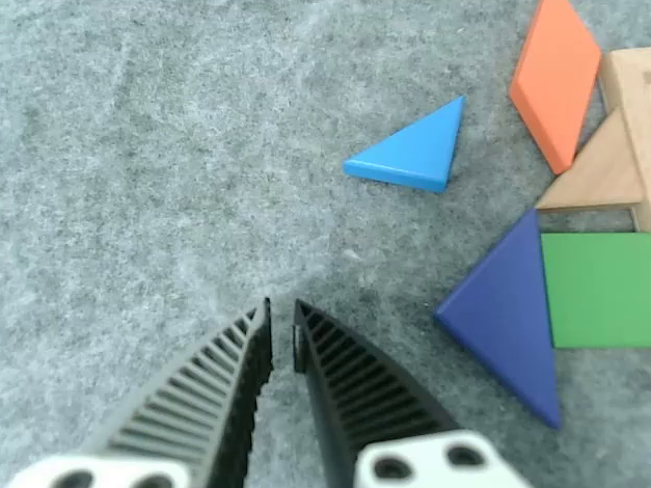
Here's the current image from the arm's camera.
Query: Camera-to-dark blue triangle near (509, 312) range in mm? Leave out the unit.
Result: 145
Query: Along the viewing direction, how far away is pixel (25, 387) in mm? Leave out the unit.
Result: 151
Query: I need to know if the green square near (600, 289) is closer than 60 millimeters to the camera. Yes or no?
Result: No.
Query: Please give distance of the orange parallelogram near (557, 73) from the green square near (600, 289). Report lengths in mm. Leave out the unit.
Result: 73
